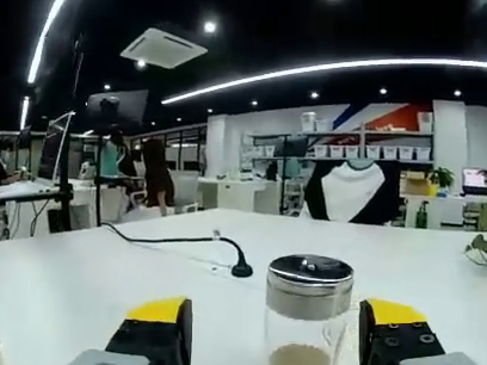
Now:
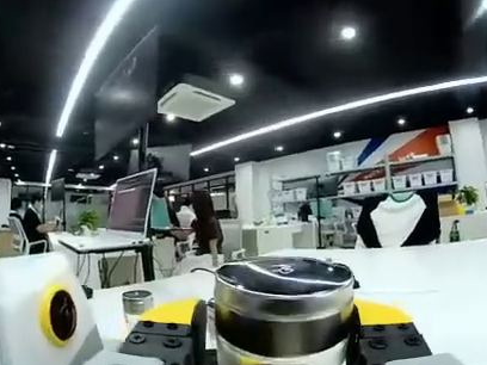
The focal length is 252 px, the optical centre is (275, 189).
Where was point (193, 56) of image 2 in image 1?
[168, 2]
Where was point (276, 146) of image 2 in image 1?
[250, 101]
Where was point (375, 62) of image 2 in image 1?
[362, 26]
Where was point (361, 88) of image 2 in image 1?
[344, 51]
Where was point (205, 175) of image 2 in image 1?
[178, 125]
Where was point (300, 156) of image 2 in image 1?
[273, 114]
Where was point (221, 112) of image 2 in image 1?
[193, 61]
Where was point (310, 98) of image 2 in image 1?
[290, 56]
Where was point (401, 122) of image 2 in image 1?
[383, 92]
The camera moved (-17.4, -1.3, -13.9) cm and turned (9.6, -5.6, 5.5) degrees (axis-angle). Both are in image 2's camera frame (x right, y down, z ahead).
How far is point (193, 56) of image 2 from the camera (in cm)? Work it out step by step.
Match in image 1: (168, 2)
Lens distortion: too large to triangulate
Depth by eye ≈ 256.8 cm
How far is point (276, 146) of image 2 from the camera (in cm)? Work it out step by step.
Match in image 1: (250, 101)
Lens distortion: small
Without the rotation = (250, 101) rotated by (-9.6, 5.6, -5.5) degrees = (269, 148)
Parallax in x = 269 - 276 = -7 px, too small to triangulate
Depth by eye ≈ 582.6 cm
